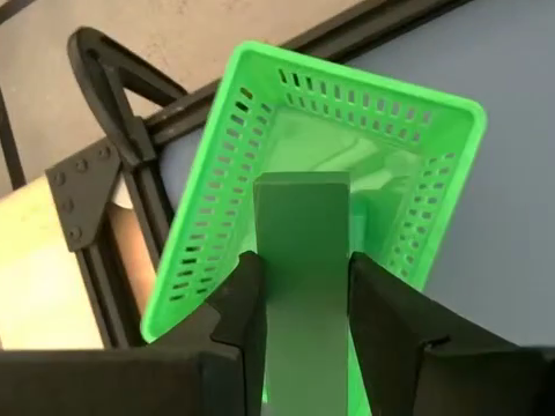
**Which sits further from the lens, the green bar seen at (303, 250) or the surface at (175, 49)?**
surface at (175, 49)

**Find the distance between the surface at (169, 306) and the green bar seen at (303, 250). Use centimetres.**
11.4

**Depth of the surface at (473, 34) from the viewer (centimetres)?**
18.7

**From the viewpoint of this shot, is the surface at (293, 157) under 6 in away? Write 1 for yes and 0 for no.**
0

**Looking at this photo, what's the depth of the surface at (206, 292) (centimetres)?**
21.0

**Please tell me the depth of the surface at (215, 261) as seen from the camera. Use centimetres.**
20.8

